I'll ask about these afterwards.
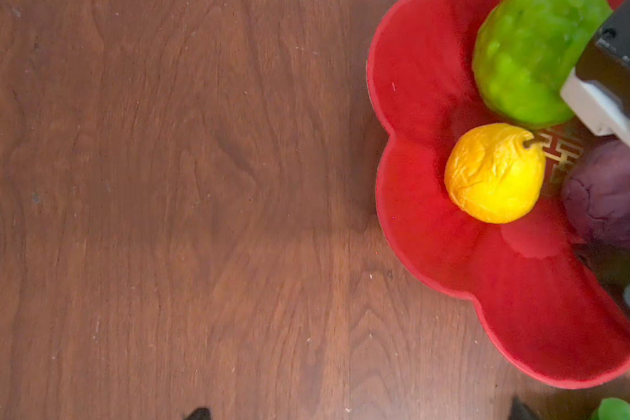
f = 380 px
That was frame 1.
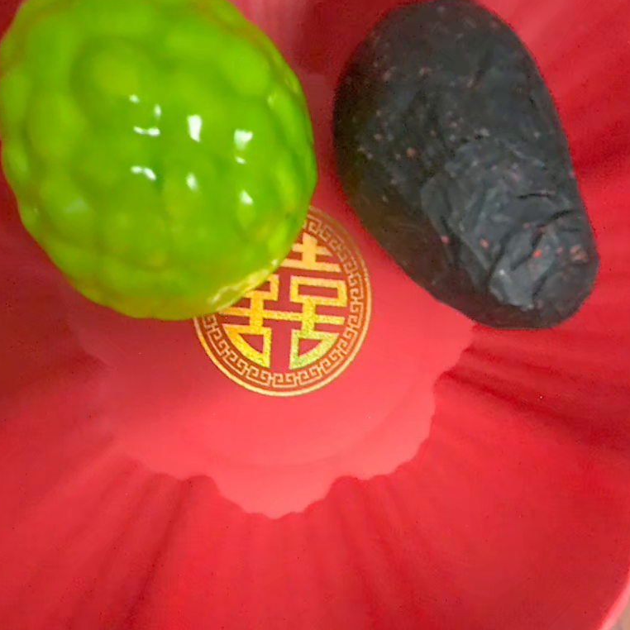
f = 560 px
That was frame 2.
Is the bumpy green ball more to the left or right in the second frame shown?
left
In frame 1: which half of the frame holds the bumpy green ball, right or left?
right
